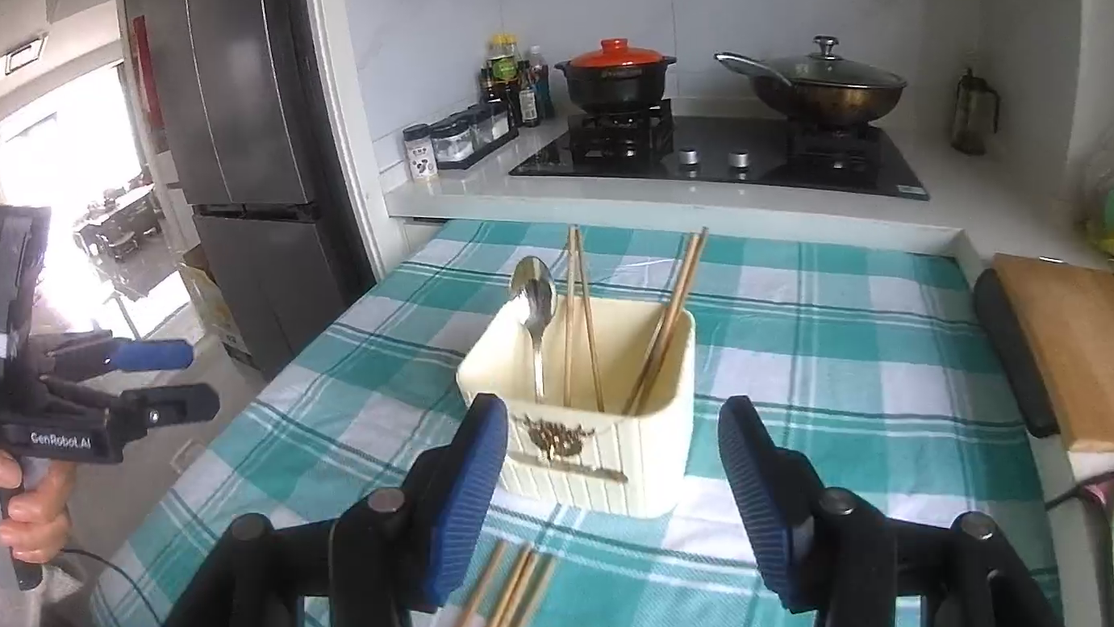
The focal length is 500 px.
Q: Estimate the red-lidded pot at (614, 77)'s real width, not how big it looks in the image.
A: roughly 20.4 centimeters
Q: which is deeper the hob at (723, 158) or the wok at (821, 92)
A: the hob
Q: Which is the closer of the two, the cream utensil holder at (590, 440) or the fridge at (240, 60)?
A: the cream utensil holder
